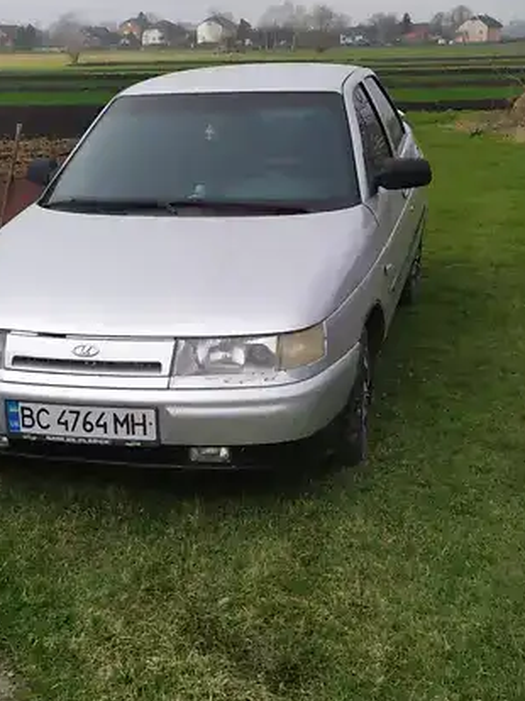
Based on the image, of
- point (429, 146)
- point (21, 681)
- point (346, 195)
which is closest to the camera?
point (21, 681)

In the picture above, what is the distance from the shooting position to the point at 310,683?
2.83 meters

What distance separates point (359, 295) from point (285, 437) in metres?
0.83

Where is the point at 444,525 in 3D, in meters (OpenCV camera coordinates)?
(0.69, 0.67, 3.74)

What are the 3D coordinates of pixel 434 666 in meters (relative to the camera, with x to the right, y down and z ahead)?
(0.51, 0.94, 2.92)

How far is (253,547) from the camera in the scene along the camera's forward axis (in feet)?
11.5

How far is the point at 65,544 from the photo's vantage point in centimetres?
352

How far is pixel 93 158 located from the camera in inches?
192

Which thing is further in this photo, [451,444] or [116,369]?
[451,444]

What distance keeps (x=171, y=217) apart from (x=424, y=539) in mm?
1808

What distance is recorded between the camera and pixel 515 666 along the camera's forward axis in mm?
2936

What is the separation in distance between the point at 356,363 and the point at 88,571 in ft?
4.39

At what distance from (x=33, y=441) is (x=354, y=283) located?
1.44 metres

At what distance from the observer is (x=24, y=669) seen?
2870 mm

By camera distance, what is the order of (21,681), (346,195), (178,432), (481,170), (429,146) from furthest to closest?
(429,146) > (481,170) > (346,195) > (178,432) > (21,681)

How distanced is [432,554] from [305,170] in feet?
6.49

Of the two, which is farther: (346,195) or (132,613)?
(346,195)

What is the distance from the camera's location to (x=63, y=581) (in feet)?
10.8

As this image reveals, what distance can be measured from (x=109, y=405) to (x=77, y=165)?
6.27ft

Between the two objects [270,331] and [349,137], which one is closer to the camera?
[270,331]

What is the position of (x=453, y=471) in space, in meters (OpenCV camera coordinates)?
(0.81, 0.52, 4.21)

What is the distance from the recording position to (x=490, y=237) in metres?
9.35

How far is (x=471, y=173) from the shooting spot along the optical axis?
14.2m
